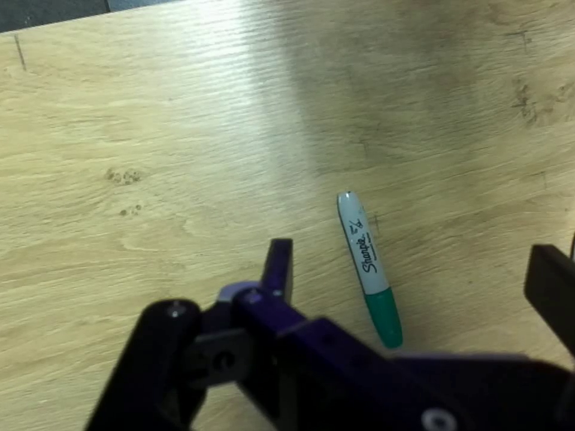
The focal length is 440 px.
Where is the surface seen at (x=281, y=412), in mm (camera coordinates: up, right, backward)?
(-46, -1, -103)

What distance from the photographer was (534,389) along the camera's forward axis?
0.084 metres

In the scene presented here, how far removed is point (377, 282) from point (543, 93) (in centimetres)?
21.2

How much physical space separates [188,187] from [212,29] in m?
0.120

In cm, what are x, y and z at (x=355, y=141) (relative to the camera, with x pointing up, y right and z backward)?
(5.9, 5.5, -35.0)

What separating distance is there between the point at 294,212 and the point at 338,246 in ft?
0.150

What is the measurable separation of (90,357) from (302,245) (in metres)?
0.187

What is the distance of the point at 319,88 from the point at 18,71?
218 mm

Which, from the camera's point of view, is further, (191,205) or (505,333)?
(505,333)

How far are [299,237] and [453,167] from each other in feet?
0.460

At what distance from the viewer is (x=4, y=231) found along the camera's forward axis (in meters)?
0.341

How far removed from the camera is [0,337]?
350mm

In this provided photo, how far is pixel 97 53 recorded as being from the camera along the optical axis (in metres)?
0.331

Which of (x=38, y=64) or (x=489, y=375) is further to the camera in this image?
(x=38, y=64)

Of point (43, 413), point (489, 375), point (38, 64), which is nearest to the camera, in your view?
point (489, 375)

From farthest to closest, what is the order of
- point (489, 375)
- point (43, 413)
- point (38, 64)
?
point (43, 413), point (38, 64), point (489, 375)

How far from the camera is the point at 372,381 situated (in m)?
0.078

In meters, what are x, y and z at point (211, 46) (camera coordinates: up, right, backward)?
(0.127, -0.057, -0.335)

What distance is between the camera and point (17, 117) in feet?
1.092

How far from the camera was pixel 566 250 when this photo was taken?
37.2 centimetres

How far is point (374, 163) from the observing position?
0.353m

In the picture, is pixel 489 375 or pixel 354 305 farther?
pixel 354 305

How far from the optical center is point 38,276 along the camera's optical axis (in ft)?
1.135
